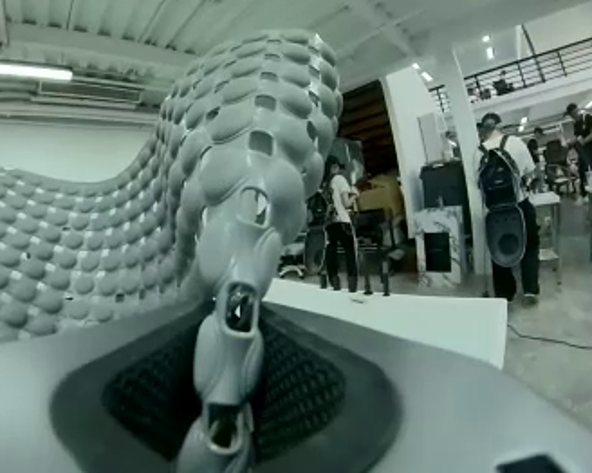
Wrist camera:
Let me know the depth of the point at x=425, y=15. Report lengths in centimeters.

232.3 centimeters

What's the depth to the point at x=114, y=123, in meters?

3.129 meters

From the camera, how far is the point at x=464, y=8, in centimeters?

220.8 centimeters

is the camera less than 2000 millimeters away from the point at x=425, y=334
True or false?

True

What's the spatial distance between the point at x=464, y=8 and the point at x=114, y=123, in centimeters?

481.5 centimeters

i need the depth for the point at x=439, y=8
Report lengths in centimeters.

220.6 centimeters

